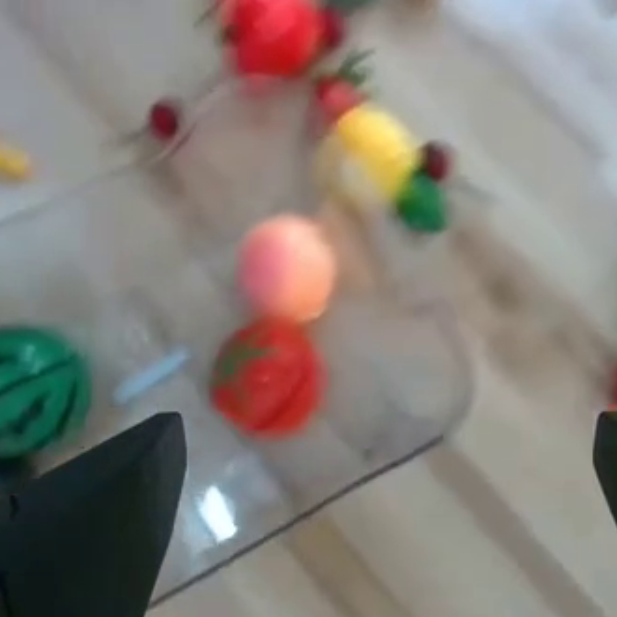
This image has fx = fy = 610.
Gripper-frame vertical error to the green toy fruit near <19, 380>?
55 millimeters down
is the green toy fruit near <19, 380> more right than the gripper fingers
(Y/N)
N
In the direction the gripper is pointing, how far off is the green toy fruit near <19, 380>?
143 millimeters
